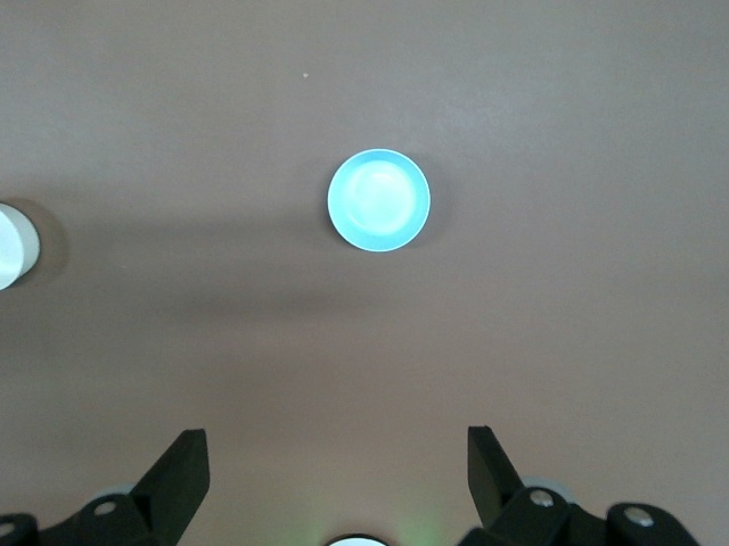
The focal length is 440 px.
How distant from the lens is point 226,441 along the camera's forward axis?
650 millimetres

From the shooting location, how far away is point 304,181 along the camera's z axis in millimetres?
554

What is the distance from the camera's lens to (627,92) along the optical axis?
0.517 meters

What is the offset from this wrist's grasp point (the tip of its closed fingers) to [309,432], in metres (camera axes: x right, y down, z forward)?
(-0.074, 0.171, 0.478)

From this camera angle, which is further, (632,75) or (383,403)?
(383,403)

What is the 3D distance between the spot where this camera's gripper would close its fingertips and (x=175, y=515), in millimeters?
60

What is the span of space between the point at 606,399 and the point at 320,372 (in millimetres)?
405

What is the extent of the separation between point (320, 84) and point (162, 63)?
191mm

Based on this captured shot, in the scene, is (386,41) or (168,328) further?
(168,328)

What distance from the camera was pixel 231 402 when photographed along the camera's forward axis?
2.077ft

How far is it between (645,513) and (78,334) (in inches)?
27.49

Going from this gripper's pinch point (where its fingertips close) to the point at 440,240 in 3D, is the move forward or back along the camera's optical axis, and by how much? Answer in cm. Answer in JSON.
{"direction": "forward", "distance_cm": 40.4}

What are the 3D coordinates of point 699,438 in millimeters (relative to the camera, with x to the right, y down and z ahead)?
(478, 236, 628)

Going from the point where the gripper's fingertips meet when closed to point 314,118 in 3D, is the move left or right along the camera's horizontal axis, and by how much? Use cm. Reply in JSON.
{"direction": "left", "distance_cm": 5.3}

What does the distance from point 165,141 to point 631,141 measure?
0.572 m

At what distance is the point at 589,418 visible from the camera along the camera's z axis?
2.050 feet

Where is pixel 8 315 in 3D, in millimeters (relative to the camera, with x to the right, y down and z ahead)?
(-500, 57, 609)

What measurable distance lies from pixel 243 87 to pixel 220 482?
0.566 m

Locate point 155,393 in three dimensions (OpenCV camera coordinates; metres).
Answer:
(-0.306, 0.171, 0.633)

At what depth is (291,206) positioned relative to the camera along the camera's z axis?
0.562m

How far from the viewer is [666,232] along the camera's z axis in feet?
1.826

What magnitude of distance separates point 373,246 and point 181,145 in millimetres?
270

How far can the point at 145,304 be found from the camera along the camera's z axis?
1.967 feet

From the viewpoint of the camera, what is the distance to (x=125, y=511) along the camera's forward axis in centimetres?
10.3
